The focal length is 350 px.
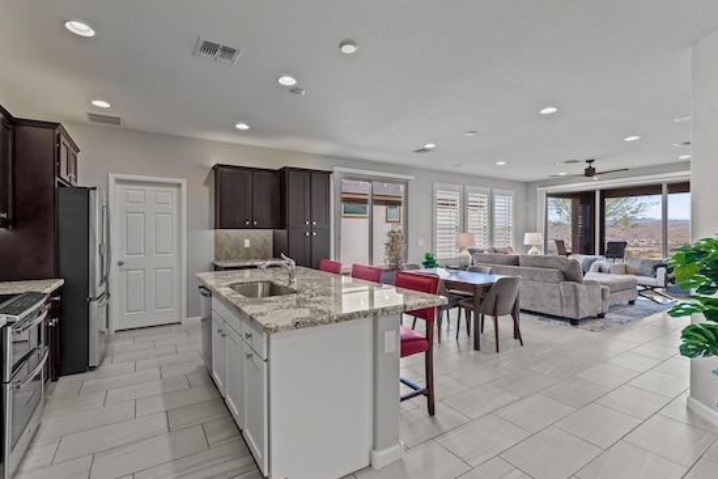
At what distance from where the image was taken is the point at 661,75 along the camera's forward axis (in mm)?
3261

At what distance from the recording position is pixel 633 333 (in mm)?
4819

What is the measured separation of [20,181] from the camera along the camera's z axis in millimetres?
2757

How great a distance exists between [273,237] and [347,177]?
6.38 feet

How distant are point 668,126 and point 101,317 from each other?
7149mm

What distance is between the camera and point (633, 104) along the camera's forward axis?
3.97 meters

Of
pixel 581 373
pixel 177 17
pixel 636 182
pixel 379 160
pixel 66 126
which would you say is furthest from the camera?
pixel 636 182

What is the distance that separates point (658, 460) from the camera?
2.18m

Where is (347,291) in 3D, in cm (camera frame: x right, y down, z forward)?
(-9, 37, 249)

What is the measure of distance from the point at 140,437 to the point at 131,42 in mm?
2756

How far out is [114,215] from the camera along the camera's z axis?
439 centimetres

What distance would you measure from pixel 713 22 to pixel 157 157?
18.4 feet

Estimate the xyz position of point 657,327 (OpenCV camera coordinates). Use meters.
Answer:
(4.06, 1.20, 5.09)

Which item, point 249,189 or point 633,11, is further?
point 249,189

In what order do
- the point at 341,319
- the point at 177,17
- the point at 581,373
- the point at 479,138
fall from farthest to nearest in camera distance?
the point at 479,138 → the point at 581,373 → the point at 177,17 → the point at 341,319

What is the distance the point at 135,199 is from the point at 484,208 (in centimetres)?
765

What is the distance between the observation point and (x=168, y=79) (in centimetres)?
301

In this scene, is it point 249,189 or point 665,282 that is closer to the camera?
point 249,189

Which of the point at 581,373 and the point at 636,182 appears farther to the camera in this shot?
the point at 636,182

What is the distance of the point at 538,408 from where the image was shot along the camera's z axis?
2734 mm

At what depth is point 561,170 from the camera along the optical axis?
8.07 m

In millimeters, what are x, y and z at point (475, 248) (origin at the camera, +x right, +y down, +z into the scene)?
(2711, 184, 8408)

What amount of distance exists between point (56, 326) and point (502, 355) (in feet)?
14.2
